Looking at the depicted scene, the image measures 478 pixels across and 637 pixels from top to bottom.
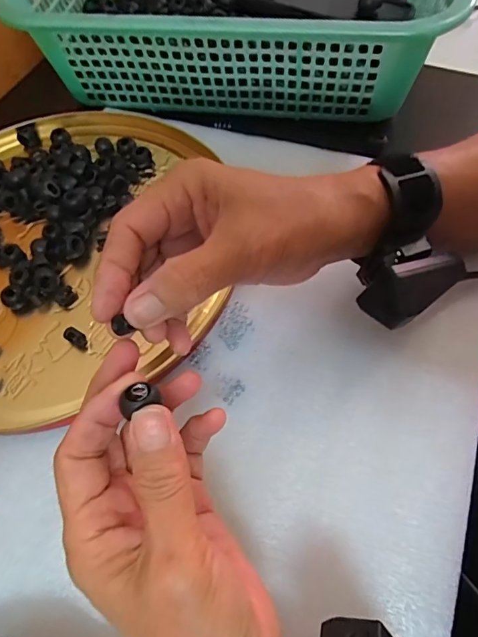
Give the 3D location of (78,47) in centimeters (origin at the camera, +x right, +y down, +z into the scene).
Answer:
(-13.4, -22.6, 38.5)

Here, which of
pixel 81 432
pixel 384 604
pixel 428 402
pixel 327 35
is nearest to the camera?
pixel 81 432

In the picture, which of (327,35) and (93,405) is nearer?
(93,405)

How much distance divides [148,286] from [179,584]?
4.77 inches

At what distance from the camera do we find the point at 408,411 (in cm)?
27.6

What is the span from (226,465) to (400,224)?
17.2 centimetres

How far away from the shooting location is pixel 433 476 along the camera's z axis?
254 millimetres

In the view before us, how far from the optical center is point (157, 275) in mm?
201

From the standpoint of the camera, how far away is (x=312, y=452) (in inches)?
10.53

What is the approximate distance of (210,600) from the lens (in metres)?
0.157

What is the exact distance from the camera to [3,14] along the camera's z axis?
1.200 feet

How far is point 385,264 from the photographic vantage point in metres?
0.252

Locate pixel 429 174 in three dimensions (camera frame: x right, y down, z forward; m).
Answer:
(0.106, -0.079, 0.247)

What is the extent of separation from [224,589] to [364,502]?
0.117 m

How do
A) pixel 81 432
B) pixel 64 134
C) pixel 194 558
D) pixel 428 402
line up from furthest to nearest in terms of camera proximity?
1. pixel 64 134
2. pixel 428 402
3. pixel 81 432
4. pixel 194 558

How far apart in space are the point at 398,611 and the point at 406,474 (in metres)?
0.071

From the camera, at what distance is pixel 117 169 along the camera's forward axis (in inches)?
14.98

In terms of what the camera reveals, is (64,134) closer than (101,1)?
Yes

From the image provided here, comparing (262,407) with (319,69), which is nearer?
(262,407)

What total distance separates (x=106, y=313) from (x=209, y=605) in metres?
0.126

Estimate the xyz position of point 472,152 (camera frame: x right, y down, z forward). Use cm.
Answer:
(14.4, -10.1, 27.3)

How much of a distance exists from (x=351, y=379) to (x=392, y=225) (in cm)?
10.0

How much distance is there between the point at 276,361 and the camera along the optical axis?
296mm
